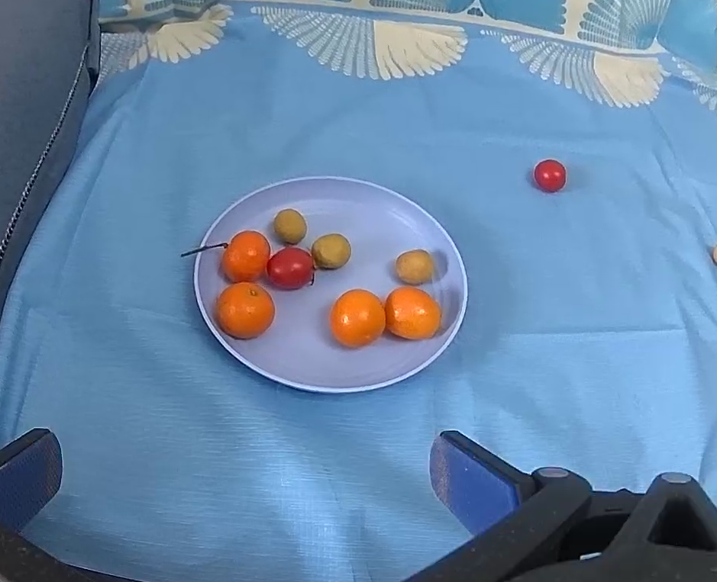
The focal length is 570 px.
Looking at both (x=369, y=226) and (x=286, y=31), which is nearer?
(x=369, y=226)

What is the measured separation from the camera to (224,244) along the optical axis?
0.403 meters

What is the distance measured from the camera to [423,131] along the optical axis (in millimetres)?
549

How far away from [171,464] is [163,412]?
0.119ft

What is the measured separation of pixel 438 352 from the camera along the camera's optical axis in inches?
14.77

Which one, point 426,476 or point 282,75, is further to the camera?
point 282,75

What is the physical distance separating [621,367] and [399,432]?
189 millimetres

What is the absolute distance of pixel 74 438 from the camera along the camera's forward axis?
0.316 meters

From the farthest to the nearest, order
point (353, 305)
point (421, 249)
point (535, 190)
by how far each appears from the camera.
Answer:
point (535, 190)
point (421, 249)
point (353, 305)

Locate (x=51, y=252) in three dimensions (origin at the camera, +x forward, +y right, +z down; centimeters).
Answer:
(38.7, -23.2, -3.0)

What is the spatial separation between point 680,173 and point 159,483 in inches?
23.87

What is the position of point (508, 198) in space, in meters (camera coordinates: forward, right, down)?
(0.507, 0.140, -0.084)

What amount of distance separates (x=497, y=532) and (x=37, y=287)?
1.270ft

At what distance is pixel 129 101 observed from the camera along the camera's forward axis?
1.701 feet

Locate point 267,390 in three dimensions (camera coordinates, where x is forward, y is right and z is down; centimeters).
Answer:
(35.8, -5.8, 6.4)

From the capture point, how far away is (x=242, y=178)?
48.2 centimetres

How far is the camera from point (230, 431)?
0.338 m

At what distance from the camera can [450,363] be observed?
39.5 centimetres

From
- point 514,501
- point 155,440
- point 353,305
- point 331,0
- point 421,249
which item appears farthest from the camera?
point 331,0

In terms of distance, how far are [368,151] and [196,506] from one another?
0.351m

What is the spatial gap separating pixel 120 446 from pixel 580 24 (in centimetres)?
75.9

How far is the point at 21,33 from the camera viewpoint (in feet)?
1.354

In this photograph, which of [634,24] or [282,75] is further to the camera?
[634,24]
